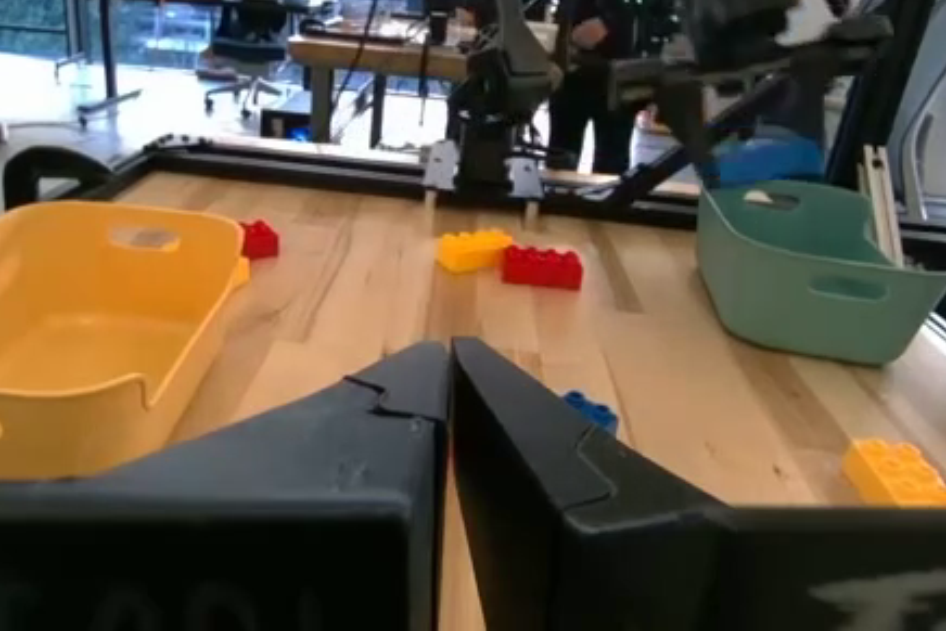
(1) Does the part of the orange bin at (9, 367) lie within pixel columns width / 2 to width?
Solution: no
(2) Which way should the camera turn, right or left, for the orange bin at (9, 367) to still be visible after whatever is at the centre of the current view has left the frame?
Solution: left
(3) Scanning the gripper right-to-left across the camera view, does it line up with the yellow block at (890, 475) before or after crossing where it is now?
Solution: before
